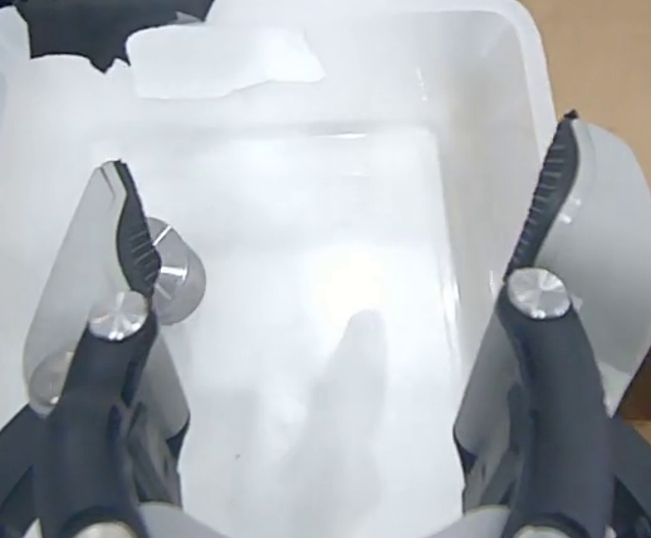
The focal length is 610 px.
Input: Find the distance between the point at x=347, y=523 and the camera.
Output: approx. 267 millimeters
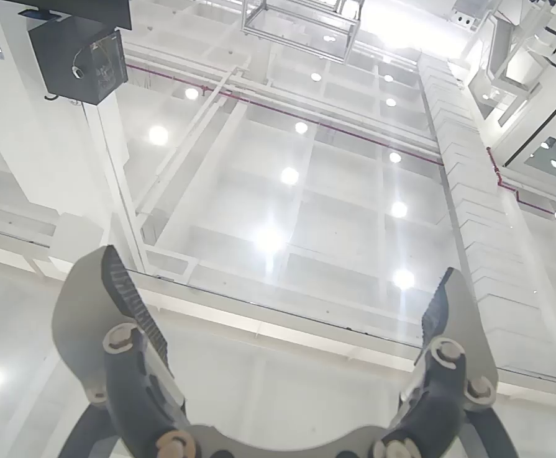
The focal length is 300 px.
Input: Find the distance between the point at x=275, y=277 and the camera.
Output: approx. 3020 millimeters
